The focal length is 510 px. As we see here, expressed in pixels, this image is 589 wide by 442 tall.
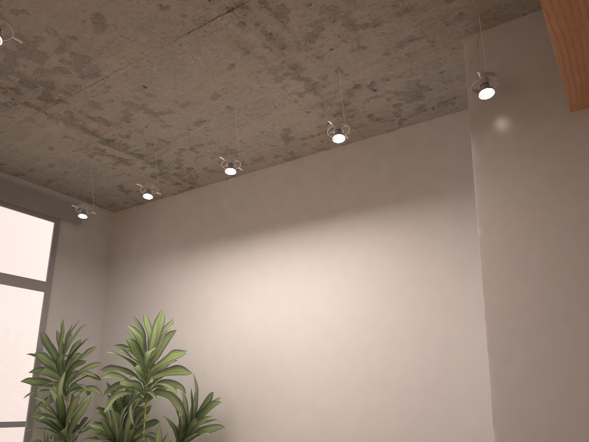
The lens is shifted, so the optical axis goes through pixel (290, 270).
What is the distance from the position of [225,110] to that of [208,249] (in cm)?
143

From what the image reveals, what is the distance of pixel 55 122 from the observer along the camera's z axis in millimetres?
3718

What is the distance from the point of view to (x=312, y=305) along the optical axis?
381 cm

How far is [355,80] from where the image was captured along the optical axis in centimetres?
316

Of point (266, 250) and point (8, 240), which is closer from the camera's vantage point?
point (266, 250)

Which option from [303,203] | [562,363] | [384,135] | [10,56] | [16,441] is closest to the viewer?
[562,363]

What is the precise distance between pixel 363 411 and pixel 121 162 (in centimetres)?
284

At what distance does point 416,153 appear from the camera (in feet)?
11.8

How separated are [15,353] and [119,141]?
2.11m

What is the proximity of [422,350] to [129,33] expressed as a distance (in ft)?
8.38

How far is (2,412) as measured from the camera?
4313mm

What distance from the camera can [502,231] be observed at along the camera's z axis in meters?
2.44

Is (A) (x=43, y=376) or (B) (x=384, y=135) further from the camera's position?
(A) (x=43, y=376)

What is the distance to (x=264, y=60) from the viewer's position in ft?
9.80

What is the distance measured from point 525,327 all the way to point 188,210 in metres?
3.36

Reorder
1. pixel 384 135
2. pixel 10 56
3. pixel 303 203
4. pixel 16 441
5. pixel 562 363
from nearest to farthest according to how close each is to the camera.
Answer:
pixel 562 363 < pixel 10 56 < pixel 384 135 < pixel 303 203 < pixel 16 441

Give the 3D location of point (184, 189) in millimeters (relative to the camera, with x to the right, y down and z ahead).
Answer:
(-1013, -778, 4862)

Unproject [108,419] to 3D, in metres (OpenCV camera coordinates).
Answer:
(-1.29, 1.06, 3.60)

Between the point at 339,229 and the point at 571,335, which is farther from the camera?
the point at 339,229

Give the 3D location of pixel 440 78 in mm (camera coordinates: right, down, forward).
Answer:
(924, -1180, 3124)

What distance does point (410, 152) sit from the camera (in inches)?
142

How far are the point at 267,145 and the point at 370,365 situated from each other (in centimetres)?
186

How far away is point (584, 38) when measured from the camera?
1.89m
